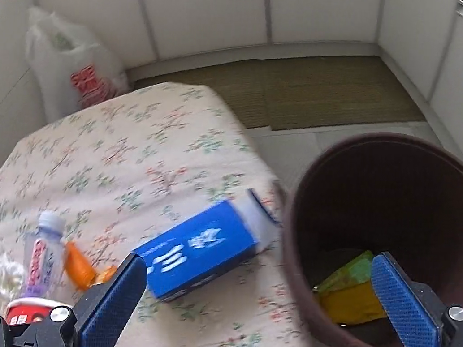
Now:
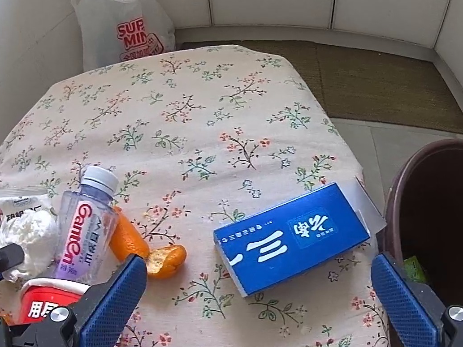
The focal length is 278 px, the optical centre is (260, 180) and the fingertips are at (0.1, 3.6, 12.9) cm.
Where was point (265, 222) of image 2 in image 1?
[169, 239]
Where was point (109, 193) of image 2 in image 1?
[59, 231]
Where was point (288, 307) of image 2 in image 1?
[203, 309]
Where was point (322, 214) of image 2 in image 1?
[215, 226]
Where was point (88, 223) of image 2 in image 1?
[43, 255]
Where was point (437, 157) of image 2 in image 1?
[348, 153]
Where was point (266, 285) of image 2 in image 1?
[171, 290]
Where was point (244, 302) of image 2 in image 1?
[168, 307]
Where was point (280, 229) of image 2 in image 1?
[181, 243]
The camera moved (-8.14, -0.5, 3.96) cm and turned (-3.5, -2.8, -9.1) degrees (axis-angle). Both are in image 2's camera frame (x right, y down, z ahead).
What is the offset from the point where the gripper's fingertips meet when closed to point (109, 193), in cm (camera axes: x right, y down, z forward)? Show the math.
Same point in image 1: (59, 231)
Lens distortion: too large to triangulate
Depth by eye ≈ 20.3 cm
Right of the camera ≈ -12.4 cm
Down from the camera ≈ 1.1 cm
From the fingertips = (right, down, depth) - fingertips = (-12.4, 1.1, 20.3) - (0.1, 3.6, 12.9) = (-12.5, -2.5, 7.4) cm
Between the fingers? no
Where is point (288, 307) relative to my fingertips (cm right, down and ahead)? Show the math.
Same point in image 1: (203, 309)
Lens distortion: too large to triangulate
Depth by eye ≈ 20.7 cm
Right of the camera ≈ 2.2 cm
Down from the camera ≈ 10.4 cm
From the fingertips = (right, down, depth) - fingertips = (2.2, 10.4, 20.7) - (0.1, 3.6, 12.9) = (2.1, 6.8, 7.8) cm
Between the fingers? no
